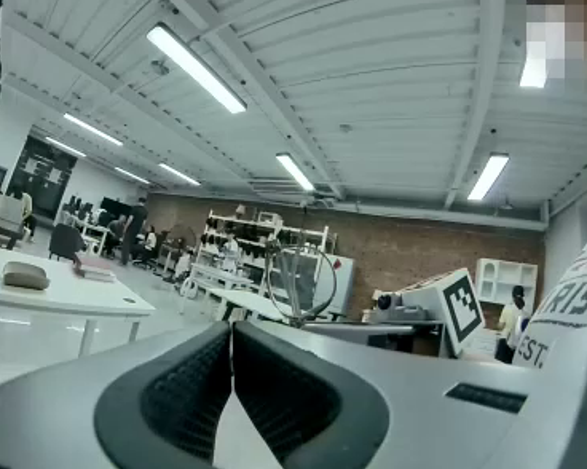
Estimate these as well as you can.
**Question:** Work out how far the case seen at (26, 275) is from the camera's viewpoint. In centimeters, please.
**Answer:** Close to 47.5 cm.

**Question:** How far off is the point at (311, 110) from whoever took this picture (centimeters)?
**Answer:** I'd say 261.4 cm.

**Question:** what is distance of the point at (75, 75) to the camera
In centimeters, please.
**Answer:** Its depth is about 205.3 cm.

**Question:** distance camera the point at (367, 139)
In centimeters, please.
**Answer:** The point at (367, 139) sits about 300.7 cm away.

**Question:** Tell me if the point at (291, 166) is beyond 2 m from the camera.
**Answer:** Yes

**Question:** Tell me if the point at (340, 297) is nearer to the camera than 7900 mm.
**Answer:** Yes

